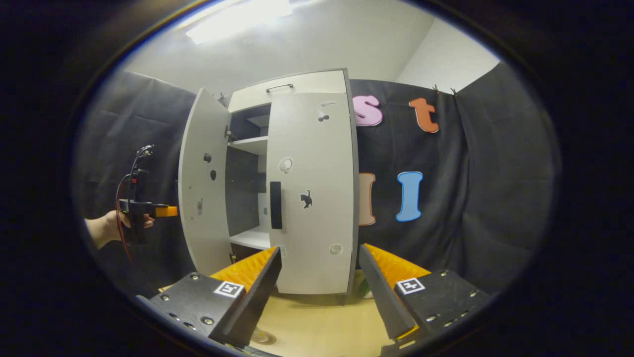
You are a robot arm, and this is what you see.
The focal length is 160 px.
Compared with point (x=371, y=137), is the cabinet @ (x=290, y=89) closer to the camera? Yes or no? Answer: yes
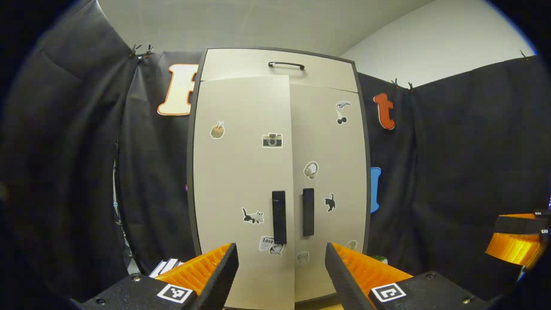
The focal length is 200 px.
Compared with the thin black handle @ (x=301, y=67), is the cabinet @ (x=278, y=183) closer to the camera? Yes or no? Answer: yes
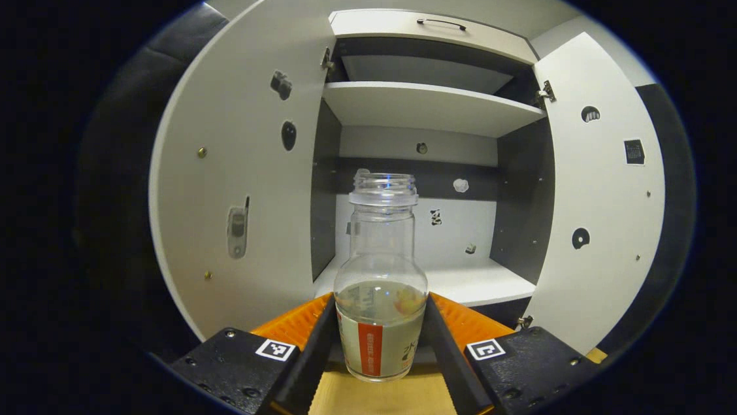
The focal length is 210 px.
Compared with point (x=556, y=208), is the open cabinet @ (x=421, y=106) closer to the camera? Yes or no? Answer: no
